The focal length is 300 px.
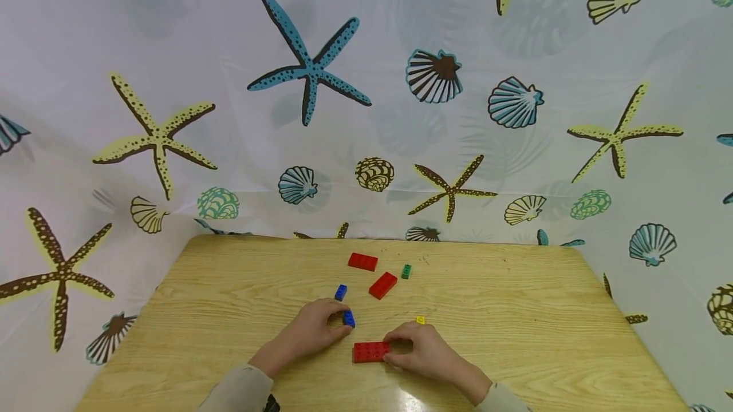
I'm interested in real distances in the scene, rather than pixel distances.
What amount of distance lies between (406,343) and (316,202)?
381 millimetres

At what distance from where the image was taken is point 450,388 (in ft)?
1.72

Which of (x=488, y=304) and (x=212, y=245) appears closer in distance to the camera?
(x=488, y=304)

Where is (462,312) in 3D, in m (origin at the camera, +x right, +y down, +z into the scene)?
(0.158, 0.252, 0.637)

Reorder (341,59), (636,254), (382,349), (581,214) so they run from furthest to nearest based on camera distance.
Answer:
(581,214) > (636,254) > (382,349) > (341,59)

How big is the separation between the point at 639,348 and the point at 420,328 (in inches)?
18.22

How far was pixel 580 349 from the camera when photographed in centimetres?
59.5

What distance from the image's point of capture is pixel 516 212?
0.73 metres

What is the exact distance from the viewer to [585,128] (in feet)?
1.87

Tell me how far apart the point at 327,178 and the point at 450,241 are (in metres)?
0.38

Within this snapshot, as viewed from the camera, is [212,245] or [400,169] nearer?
[400,169]

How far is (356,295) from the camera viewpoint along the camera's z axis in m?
0.65

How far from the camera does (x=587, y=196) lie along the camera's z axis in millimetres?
697

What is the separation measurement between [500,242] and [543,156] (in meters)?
0.30

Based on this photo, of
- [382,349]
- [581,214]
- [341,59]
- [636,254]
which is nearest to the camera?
[341,59]

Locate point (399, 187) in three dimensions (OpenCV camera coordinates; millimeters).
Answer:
(26, -42, 669)

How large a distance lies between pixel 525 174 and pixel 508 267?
0.27m

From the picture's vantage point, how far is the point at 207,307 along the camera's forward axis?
0.61 meters

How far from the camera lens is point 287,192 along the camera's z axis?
26.41 inches

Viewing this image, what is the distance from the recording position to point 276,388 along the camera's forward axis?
502mm

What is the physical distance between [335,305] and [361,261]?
0.17 meters

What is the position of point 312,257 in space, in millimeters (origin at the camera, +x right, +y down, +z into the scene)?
(-178, 143, 728)

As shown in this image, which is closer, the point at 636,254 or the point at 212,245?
the point at 636,254
